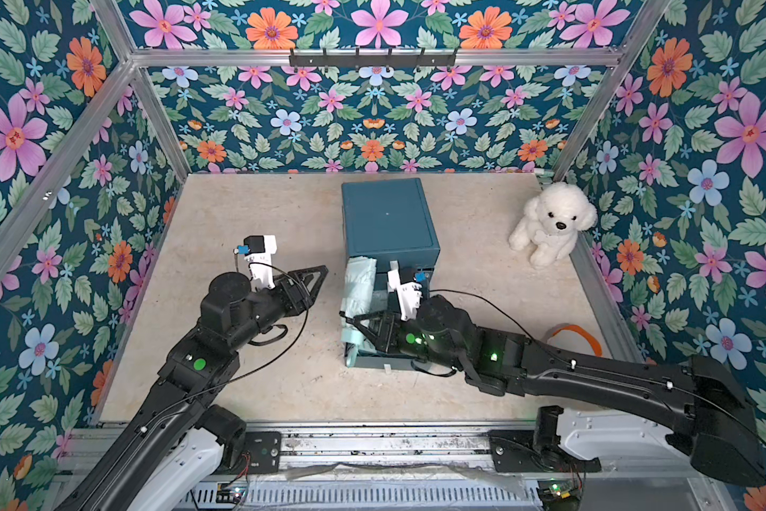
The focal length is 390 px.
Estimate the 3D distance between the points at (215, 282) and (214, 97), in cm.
67.5
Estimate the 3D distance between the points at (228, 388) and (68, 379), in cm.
31.0
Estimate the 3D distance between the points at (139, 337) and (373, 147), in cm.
79.3
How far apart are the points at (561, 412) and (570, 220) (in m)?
0.42
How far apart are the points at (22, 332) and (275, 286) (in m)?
0.46
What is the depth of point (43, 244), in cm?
72.1
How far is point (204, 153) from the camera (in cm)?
120.4
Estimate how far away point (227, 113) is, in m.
1.09
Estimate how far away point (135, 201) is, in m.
1.02
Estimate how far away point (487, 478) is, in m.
0.72
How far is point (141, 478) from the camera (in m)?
0.46
